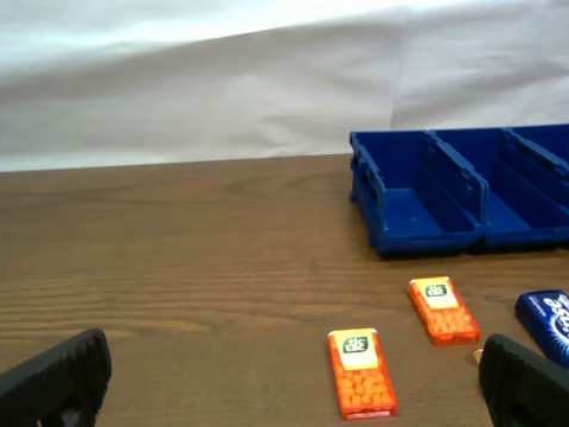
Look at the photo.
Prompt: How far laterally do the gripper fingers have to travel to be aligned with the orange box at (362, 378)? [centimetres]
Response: The lateral move that lines the hand up with the orange box at (362, 378) is 4.4 cm right.

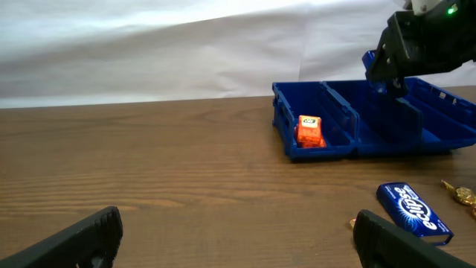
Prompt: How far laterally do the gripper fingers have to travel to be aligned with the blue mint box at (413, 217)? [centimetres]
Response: The lateral move that lines the hand up with the blue mint box at (413, 217) is 19.5 cm right.

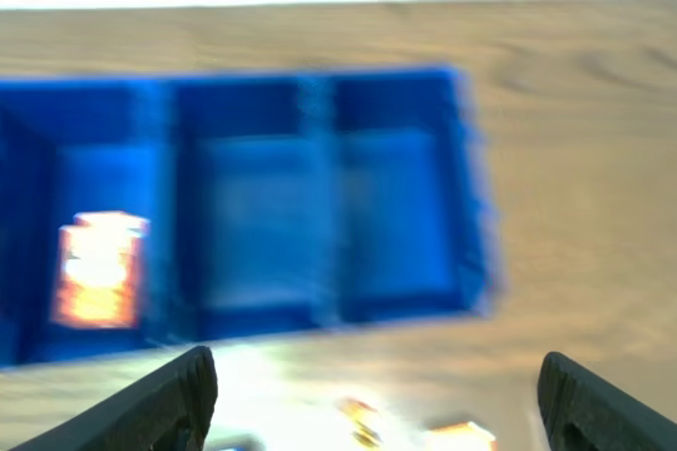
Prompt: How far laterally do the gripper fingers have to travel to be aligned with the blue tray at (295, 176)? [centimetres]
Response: The lateral move that lines the hand up with the blue tray at (295, 176) is 7.5 cm left.

